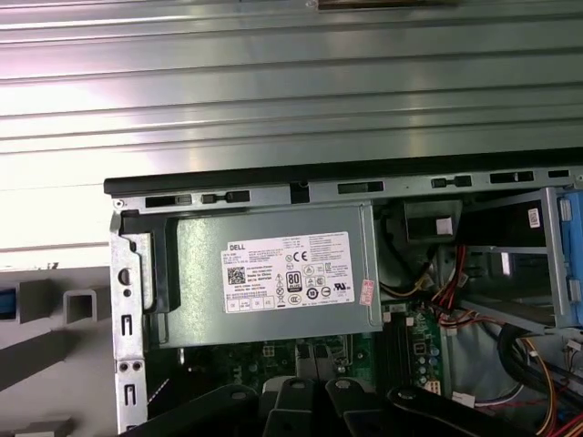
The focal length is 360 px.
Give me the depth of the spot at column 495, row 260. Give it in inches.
Somewhere near 14.4 inches.

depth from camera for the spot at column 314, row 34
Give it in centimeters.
38.9 centimeters.

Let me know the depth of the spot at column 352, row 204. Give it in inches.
The depth is 8.6 inches.

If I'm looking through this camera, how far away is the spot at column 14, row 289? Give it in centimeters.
32.5 centimeters.

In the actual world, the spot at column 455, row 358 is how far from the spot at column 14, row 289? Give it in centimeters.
That's roughly 43.1 centimeters.

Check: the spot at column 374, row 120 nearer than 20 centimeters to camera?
No.

